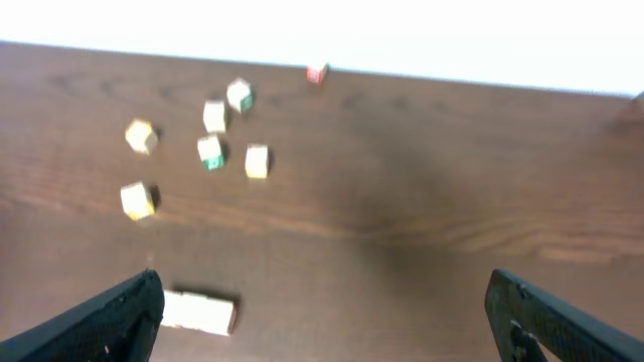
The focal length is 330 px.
Operator: Give the horizontal offset in the image from the fingertips to the whitish block seen at x=193, y=311.
Robot: 14.5 cm left
Operator: Homework: given the wrist camera view, must the robot's hand move up or down to point directly at the whitish block seen at x=193, y=311?
Robot: down
Operator: If the gripper moves 9 cm in the direction it points, is it still short of the whitish block seen at x=193, y=311, or not?
Robot: yep
